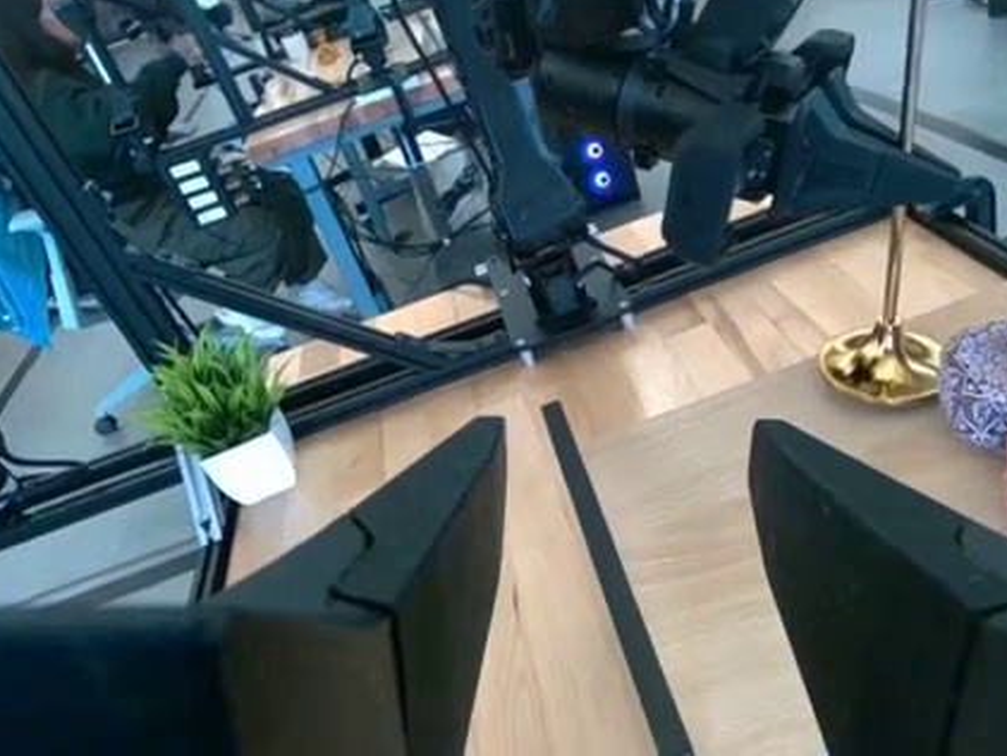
Tell me how wide the plant at (218, 405) is. [cm] Answer in JSON.
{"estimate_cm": 9.9}

What's the depth to the plant at (218, 405), in cm? Answer in JSON.
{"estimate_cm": 64.7}

